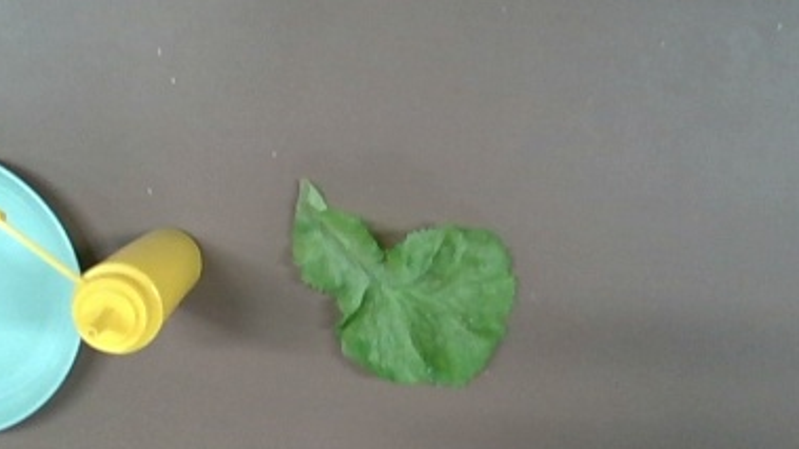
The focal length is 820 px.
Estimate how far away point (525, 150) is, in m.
0.530
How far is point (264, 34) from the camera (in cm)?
52.0
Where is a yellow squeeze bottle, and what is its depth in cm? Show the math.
Position in the image: (125, 298)
Edges: (108, 259), (166, 317)
Size in pixels = sqrt((166 - 108)**2 + (317 - 259)**2) = 82 px
Actual size ~ 4.2 cm
Depth = focal length * actual size / size in pixels = 820 * 4.2 / 82 = 42.0 cm
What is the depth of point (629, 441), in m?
0.569
